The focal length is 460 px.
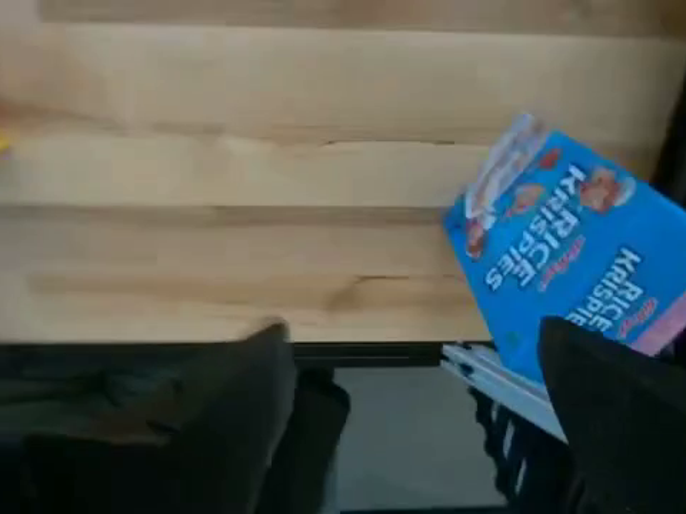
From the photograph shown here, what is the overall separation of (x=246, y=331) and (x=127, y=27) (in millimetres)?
177

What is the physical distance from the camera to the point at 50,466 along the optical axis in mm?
41

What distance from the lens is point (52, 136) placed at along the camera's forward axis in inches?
9.37

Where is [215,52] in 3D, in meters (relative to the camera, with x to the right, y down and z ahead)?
(-0.059, -0.095, 0.217)

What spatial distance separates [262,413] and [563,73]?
0.703 ft

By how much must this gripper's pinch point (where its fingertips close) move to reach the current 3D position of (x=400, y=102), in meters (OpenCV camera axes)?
(0.012, -0.095, 0.118)

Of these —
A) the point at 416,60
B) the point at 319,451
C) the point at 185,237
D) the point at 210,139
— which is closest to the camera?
the point at 416,60

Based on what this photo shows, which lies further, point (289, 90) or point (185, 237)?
point (185, 237)

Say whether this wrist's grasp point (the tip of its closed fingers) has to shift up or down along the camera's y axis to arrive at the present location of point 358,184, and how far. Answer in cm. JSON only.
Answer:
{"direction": "up", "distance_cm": 5.8}

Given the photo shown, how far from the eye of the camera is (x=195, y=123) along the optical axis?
234mm

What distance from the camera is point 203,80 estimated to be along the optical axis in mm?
224

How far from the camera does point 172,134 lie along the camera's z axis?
237mm

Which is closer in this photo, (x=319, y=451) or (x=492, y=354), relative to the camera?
(x=492, y=354)

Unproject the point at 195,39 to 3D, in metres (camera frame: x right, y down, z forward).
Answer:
(-0.067, -0.100, 0.215)

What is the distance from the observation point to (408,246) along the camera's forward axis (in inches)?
10.49

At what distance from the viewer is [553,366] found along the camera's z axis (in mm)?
95

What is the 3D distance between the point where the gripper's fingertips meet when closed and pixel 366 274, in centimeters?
16.9

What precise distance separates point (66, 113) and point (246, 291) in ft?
0.426

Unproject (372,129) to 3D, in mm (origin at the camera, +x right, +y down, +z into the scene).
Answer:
(15, -65, 234)

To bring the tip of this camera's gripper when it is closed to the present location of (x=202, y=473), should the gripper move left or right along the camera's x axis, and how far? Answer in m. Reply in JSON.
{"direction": "left", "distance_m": 0.037}

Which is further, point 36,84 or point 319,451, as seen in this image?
point 319,451

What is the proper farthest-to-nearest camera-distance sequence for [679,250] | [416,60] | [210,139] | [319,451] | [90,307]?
[319,451] → [90,307] → [210,139] → [416,60] → [679,250]

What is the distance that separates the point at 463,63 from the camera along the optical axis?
0.217 m

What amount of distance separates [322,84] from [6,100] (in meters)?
0.152

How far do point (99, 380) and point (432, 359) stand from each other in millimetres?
221

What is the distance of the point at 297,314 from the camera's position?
291 millimetres

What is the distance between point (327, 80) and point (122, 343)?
21.1cm
